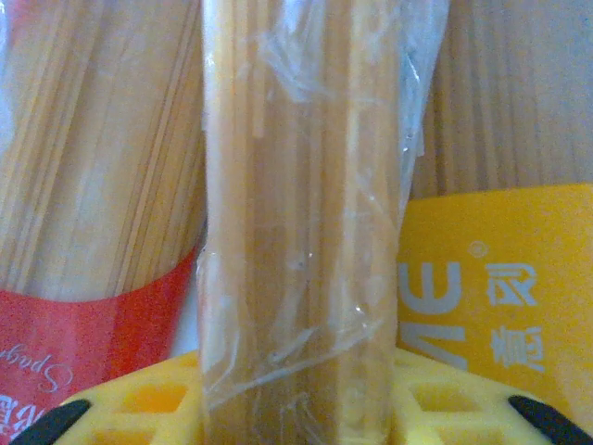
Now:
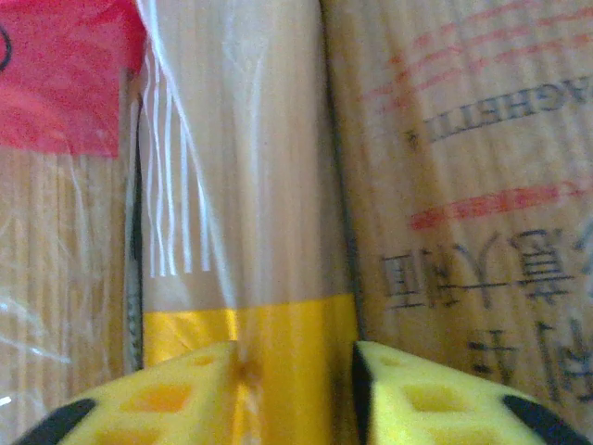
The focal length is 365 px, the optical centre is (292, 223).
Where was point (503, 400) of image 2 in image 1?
on the gripper
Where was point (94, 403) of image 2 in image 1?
on the gripper
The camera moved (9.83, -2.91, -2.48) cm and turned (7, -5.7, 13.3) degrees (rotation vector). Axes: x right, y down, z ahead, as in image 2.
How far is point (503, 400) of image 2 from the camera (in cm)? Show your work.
In image 1: it moves with the camera, so can't triangulate
Depth ≈ 6.2 cm
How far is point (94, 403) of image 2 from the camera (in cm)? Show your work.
In image 1: it moves with the camera, so can't triangulate
Depth ≈ 6.2 cm
